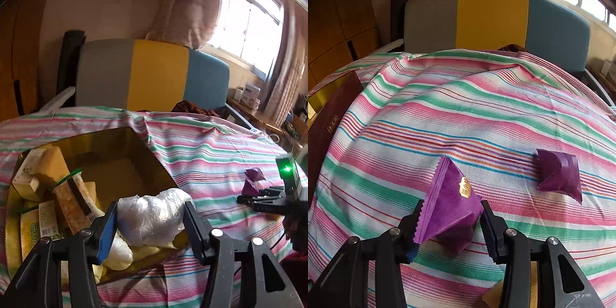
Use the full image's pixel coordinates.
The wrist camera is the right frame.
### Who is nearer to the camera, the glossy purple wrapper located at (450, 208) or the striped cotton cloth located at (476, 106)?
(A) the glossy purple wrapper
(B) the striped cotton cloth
A

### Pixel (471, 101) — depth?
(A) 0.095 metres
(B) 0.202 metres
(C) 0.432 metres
B

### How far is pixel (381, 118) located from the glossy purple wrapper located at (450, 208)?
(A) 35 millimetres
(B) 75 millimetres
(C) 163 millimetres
C

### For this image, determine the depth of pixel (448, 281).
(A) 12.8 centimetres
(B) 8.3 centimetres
B

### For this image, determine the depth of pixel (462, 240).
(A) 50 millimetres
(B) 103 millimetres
B

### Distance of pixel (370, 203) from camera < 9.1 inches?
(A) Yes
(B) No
A

